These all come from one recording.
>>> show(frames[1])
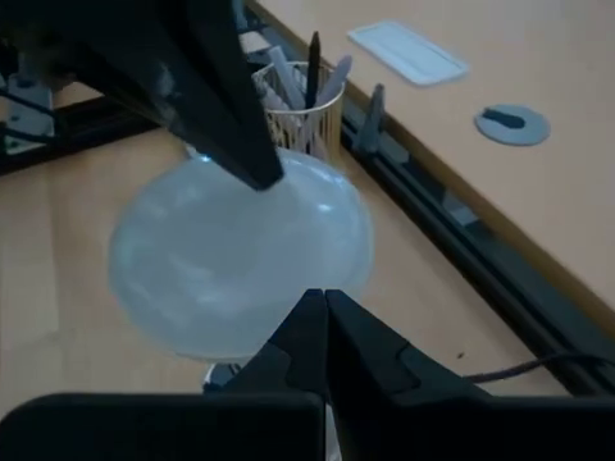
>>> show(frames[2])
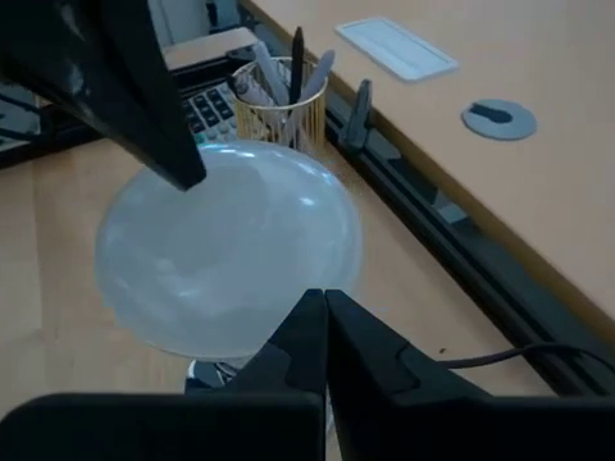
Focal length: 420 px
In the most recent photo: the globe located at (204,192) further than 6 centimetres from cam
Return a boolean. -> True
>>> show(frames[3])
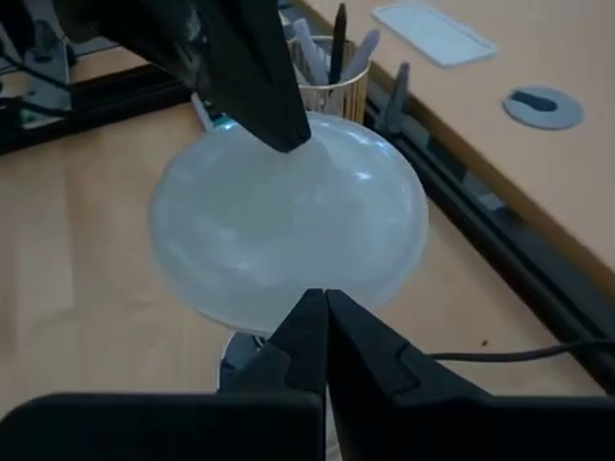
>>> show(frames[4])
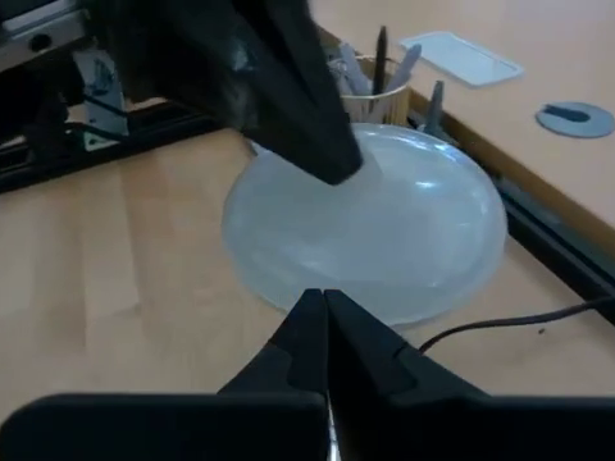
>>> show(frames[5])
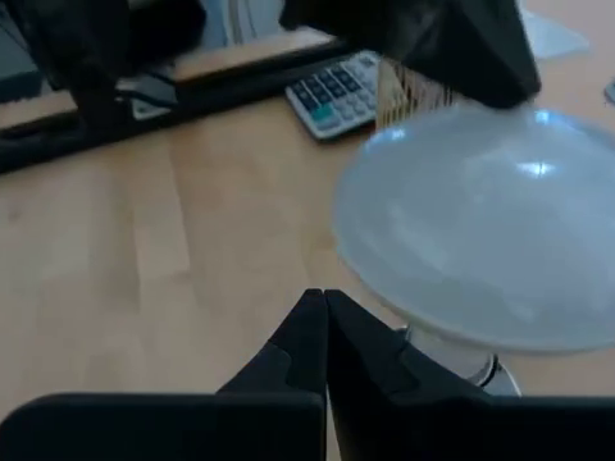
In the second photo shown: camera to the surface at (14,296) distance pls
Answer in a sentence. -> It's roughly 32.1 centimetres from the lens.
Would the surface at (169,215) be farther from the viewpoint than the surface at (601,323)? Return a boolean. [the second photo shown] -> False
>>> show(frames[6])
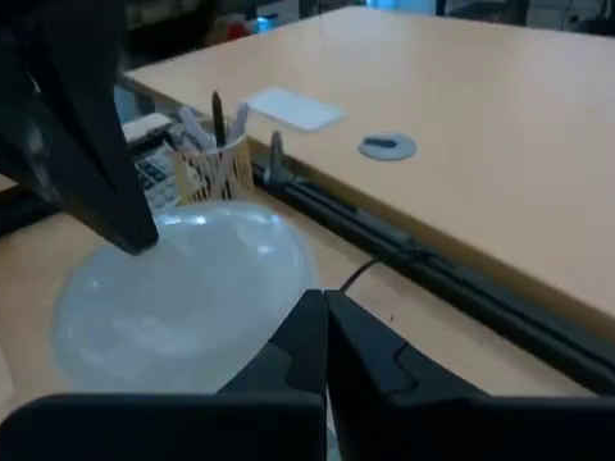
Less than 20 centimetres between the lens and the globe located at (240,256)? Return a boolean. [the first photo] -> True
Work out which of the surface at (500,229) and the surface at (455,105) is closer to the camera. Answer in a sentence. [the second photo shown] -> The nearer one is the surface at (500,229).
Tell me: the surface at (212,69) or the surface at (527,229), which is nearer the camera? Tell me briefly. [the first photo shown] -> the surface at (212,69)
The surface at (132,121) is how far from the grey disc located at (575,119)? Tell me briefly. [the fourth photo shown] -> Around 50.3 centimetres.
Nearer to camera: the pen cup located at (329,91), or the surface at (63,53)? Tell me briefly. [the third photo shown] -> Closer: the pen cup located at (329,91)
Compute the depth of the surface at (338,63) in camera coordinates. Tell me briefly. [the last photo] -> 83.0 centimetres from the camera.
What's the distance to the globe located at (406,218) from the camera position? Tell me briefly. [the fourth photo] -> Somewhere near 12.7 centimetres.
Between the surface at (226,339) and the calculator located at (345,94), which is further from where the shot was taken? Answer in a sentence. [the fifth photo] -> I'd go with the calculator located at (345,94).
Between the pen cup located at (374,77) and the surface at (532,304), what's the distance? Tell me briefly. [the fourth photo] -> Around 22.5 centimetres, point to point.
